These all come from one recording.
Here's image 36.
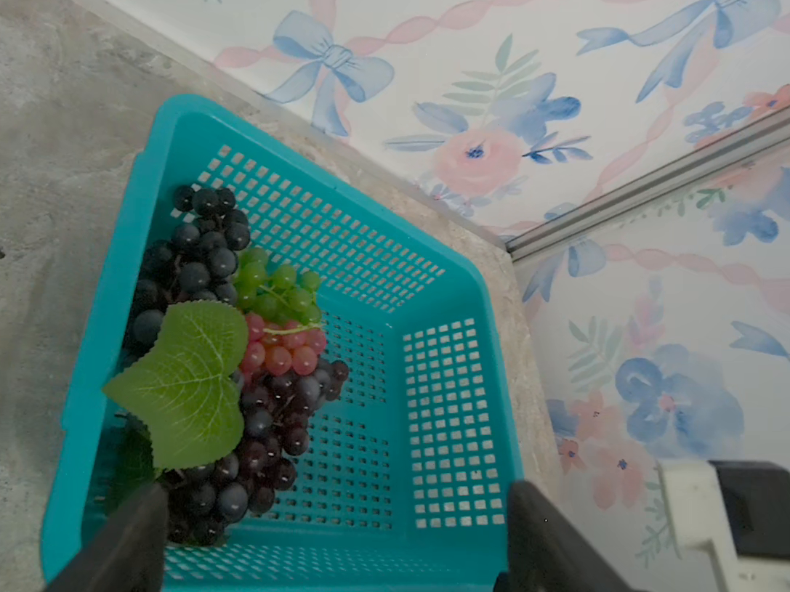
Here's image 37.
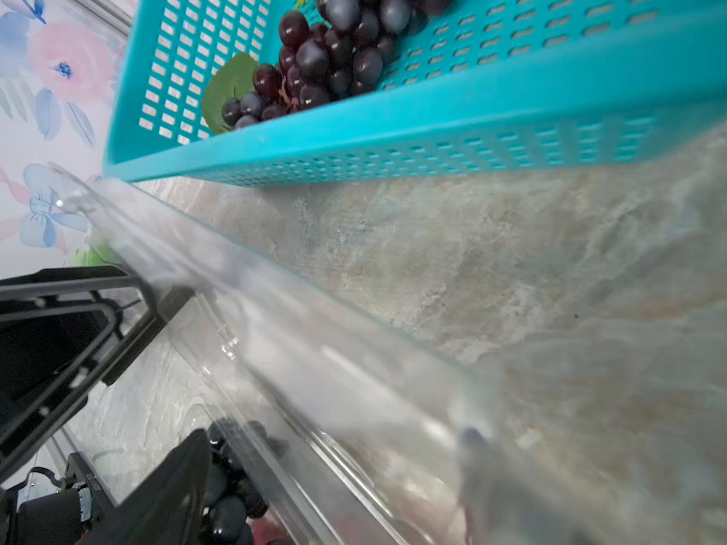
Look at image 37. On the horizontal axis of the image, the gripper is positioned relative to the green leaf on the right.
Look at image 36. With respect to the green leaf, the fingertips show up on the right side of the frame.
